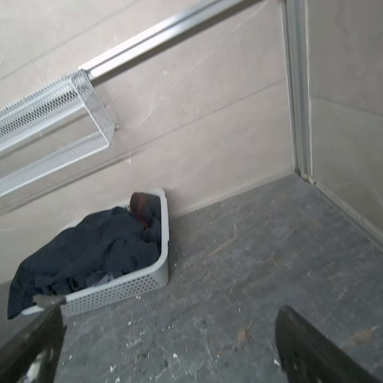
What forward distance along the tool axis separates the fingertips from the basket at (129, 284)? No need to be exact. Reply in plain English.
25 cm from the fingertips.

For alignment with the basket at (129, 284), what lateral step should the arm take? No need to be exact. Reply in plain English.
Approximately 8 cm left.

